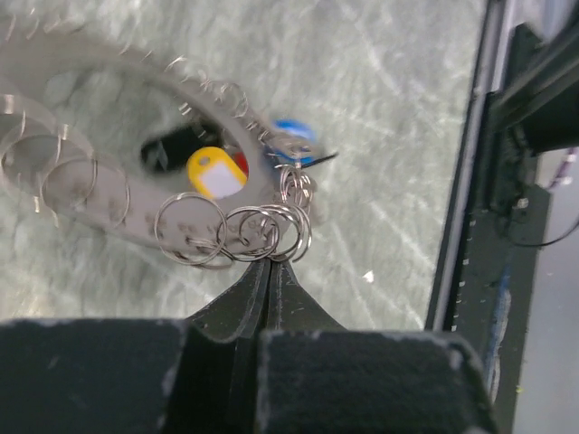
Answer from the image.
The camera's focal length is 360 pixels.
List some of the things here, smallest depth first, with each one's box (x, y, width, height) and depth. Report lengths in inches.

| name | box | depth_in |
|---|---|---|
| yellow key tag | [187, 146, 60, 53] | 7.1 |
| black key | [140, 122, 83, 52] | 7.9 |

